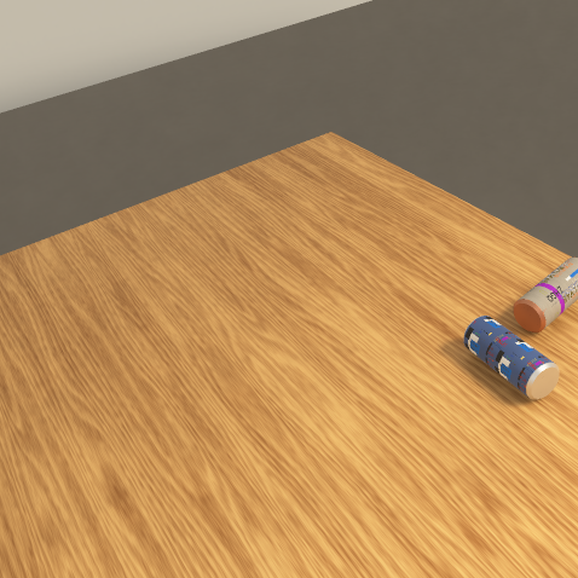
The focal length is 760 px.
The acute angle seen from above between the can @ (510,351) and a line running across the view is 64°.
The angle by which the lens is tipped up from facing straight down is 57°.
